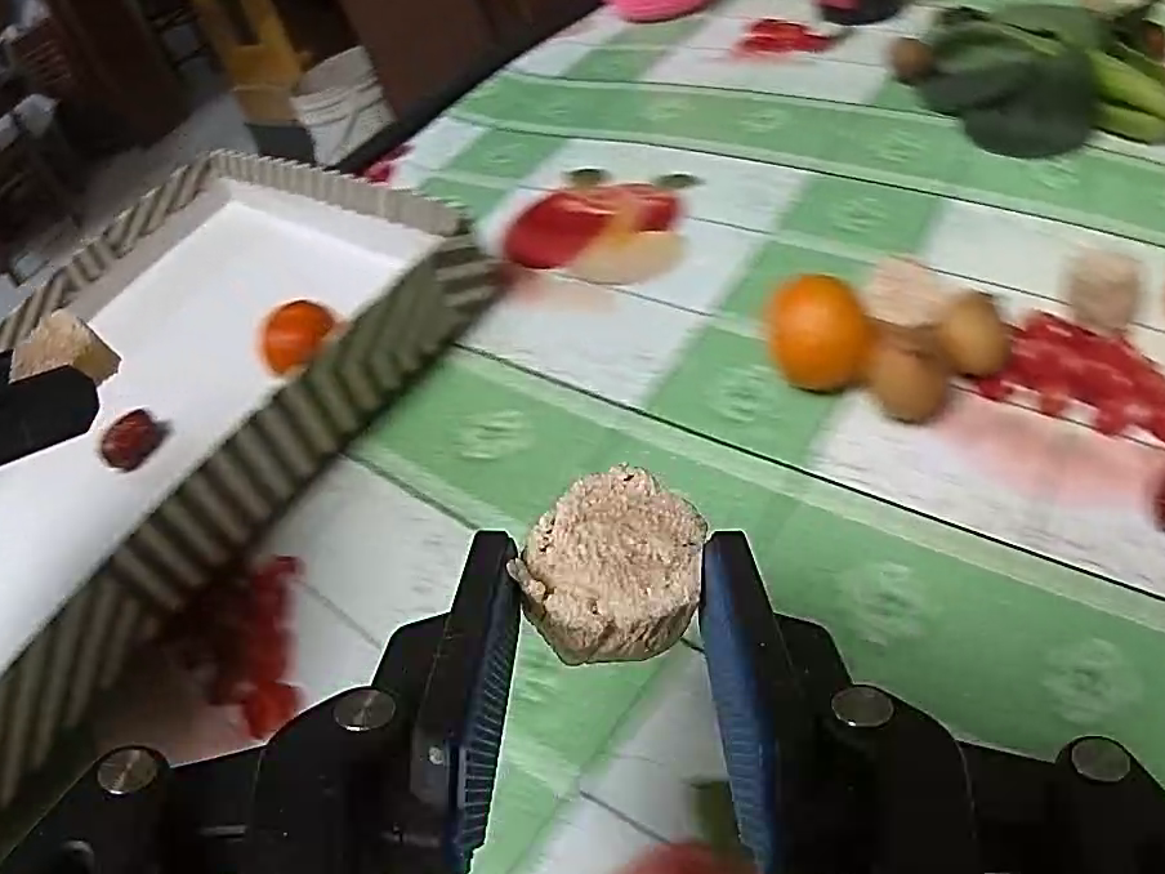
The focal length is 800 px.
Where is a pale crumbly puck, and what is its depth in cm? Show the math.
Pixel: (605, 571)
Endpoints: (549, 644), (683, 497)
Size in pixels = sqrt((683 - 549)^2 + (644 - 497)^2) = 199 px
True size: about 3.0 cm
Depth = focal length * true size / size in pixels = 800 * 3.0 / 199 = 12.1 cm
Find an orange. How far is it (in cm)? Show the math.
Pixel: (820, 333)
Endpoints: (818, 275), (818, 392)
Size in pixels = 392 - 275 = 117 px
True size: about 3.4 cm
Depth = focal length * true size / size in pixels = 800 * 3.4 / 117 = 23.2 cm
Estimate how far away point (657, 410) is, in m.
0.249
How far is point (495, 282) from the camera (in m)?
0.306
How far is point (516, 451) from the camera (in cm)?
25.2
